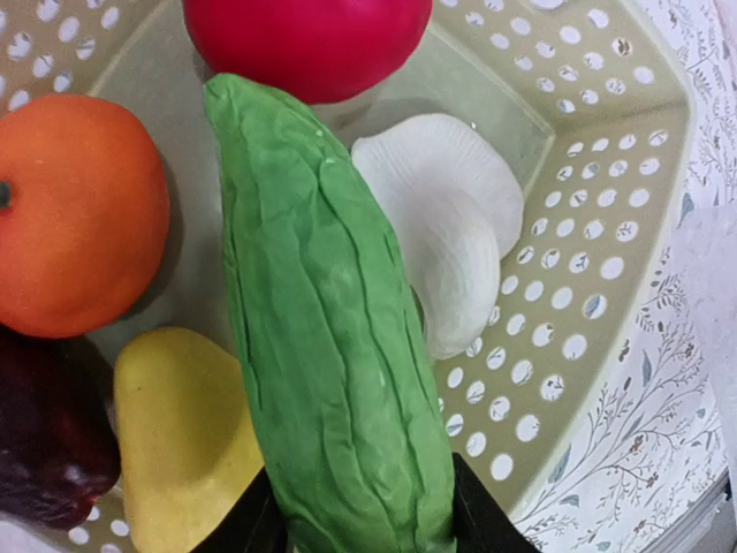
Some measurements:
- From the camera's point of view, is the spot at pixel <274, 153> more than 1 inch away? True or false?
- true
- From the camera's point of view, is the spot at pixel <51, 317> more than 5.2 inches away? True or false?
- false
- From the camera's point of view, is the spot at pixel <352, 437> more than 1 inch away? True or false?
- true
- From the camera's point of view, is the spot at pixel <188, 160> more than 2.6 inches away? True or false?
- true
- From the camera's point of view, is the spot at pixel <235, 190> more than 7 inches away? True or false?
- false
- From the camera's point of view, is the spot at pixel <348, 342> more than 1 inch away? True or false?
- true
